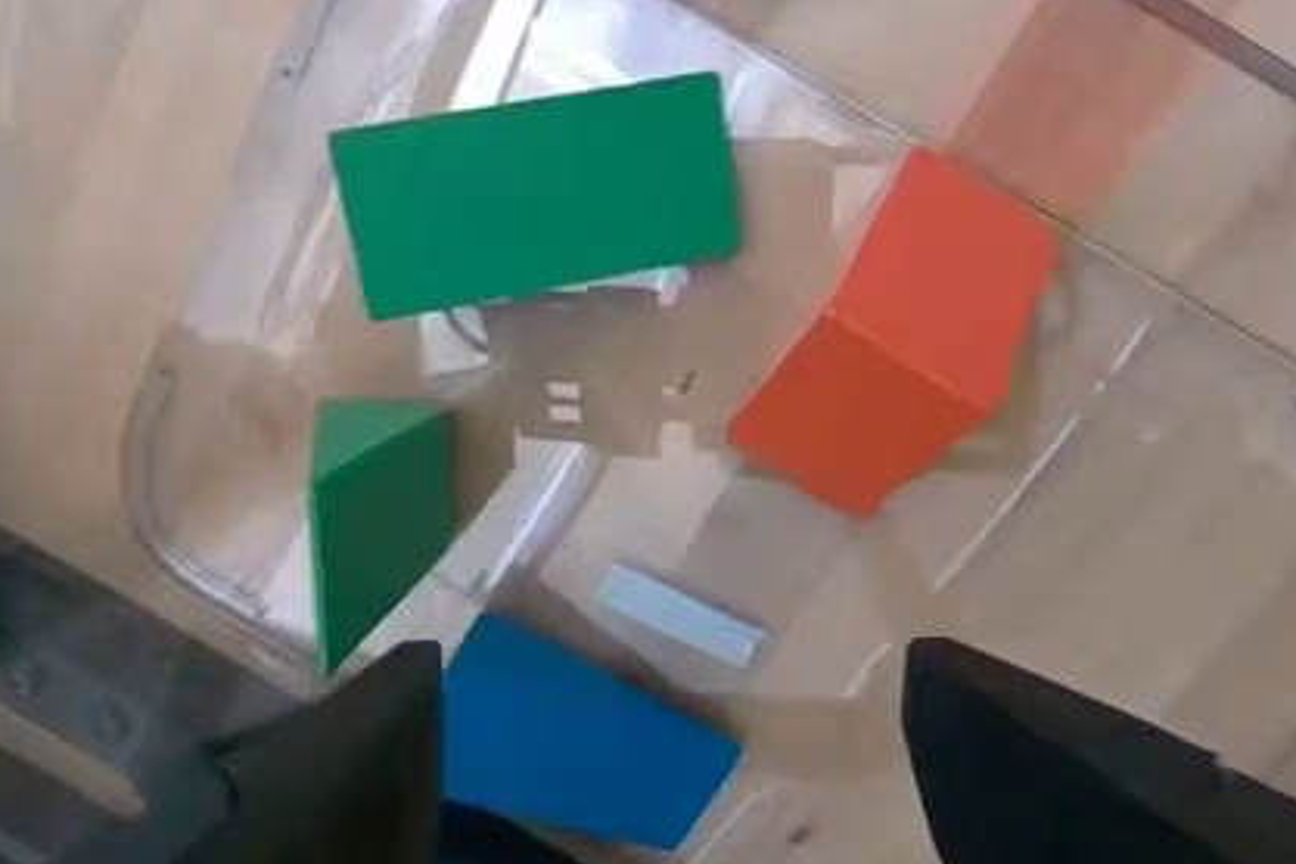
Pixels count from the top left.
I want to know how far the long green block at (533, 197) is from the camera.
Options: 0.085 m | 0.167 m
0.167 m
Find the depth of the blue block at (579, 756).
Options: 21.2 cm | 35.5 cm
21.2 cm
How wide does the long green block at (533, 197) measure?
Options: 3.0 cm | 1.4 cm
3.0 cm
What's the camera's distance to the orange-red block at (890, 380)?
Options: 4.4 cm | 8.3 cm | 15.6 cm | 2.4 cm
15.6 cm
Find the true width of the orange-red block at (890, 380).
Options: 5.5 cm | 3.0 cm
3.0 cm
